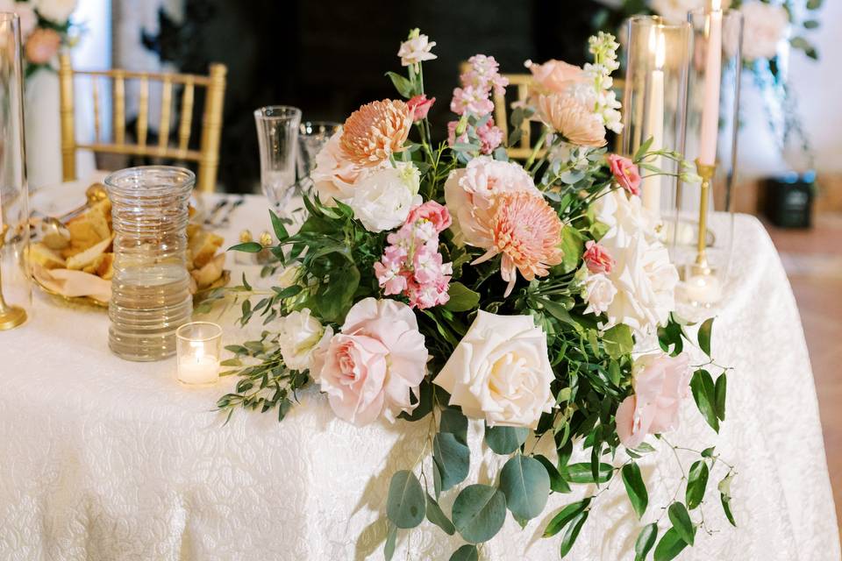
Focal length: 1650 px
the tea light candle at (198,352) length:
0.07 meters
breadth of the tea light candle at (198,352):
0.05 meters
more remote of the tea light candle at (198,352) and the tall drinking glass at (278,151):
The tall drinking glass
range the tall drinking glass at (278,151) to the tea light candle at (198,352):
0.44 meters
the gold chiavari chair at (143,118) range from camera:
3.25 meters
